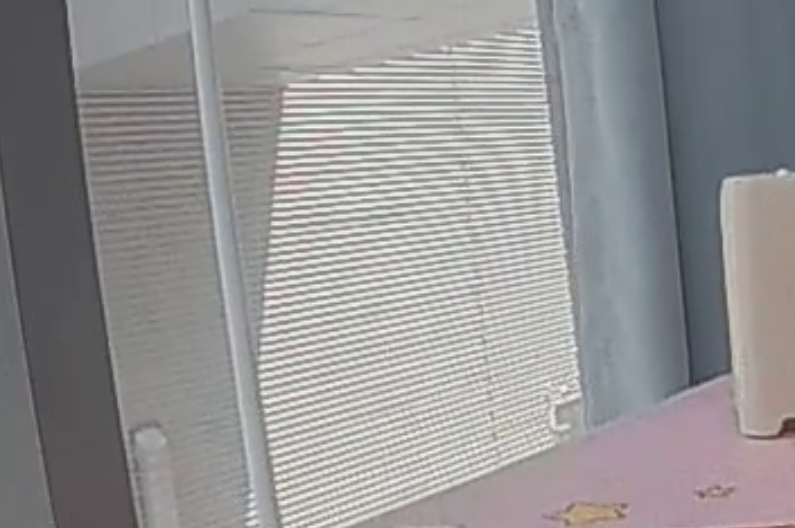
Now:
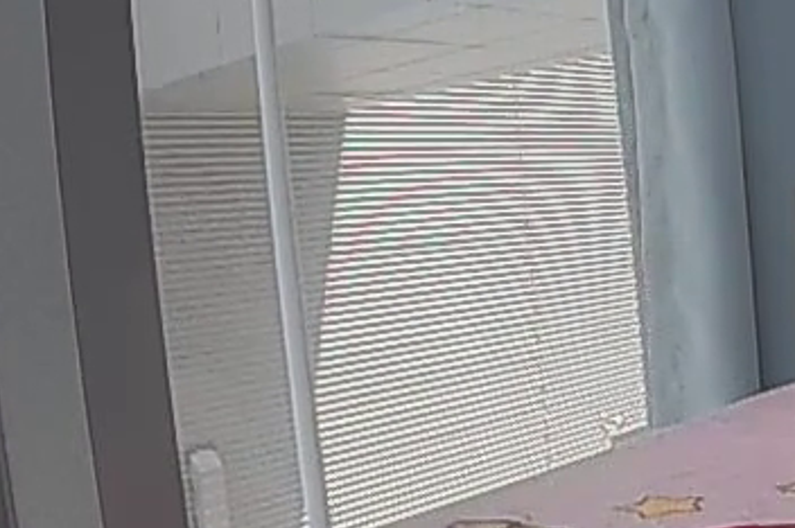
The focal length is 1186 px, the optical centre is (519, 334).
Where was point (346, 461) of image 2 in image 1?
[290, 436]
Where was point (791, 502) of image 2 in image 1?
[708, 507]
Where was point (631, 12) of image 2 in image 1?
[559, 12]
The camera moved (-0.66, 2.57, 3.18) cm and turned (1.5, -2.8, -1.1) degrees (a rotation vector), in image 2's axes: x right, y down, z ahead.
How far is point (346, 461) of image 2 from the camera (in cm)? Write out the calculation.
In image 1: (290, 436)
Lens distortion: small
With the camera's turn undone = (290, 436) rotated by (-1.5, 2.8, 1.1) degrees = (347, 463)
Parallax in y = 463 - 461 = 2 px, too small to triangulate
Depth ≈ 101.8 cm
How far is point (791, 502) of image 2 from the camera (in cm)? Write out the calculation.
In image 1: (708, 507)
Lens distortion: small
With the camera's turn undone = (708, 507) rotated by (-1.5, 2.8, 1.1) degrees = (765, 545)
Parallax in y = 545 - 502 = 43 px
Pixels from centre = 545 - 334 = 211 px
Depth = (focal length · move down - pixels from centre · move ahead) / parallax = (1186 · 2.57 - 211 · 3.18) / 43 = (3048.02 - 670.98) / 43 = 2377.04 / 43 = 55.3 cm
